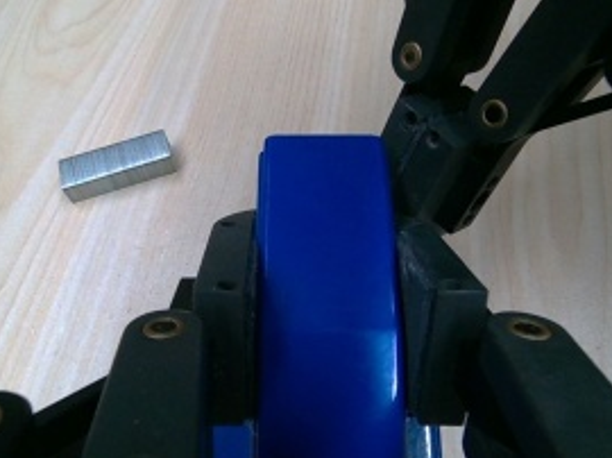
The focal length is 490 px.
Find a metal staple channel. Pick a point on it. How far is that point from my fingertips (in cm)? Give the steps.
Where the fingertips would meet: pixel (329, 262), depth ≈ 11.2 cm
Metal staple channel: pixel (130, 162), depth ≈ 15.7 cm
Forward = object depth - fingertip depth = 15.7 - 11.2 = 4.5 cm
Right of the fingertips ≈ -6.0 cm
Down from the fingertips ≈ -3.1 cm
Straight-line distance = sqrt(forward^2 + right^2 + down^2) = sqrt(4.5^2 + (-6.0)^2 + (-3.1)^2) = 8.1 cm
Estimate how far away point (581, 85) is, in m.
0.077
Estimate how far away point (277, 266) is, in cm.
7.4
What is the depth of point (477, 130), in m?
0.086
